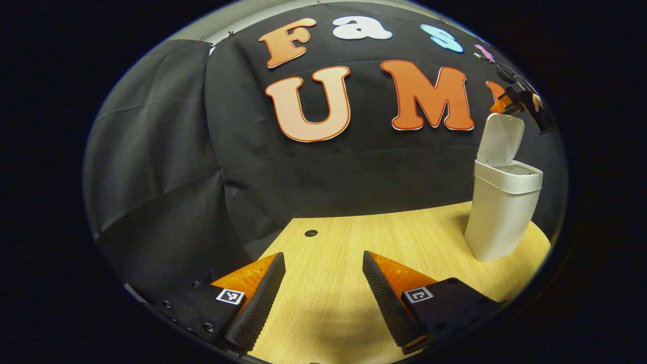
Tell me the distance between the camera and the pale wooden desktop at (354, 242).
0.585 m.

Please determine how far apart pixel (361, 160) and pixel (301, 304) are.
0.592 m.

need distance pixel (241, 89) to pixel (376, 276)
0.796 m.

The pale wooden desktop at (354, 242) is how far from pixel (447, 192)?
0.476 m.

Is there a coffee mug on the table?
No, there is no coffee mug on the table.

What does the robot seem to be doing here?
It seems to be working at a table with an open-lidded white bin, perhaps to put something in it, though the open gripper holds nothing.

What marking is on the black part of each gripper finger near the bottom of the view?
A black-and-white square tag

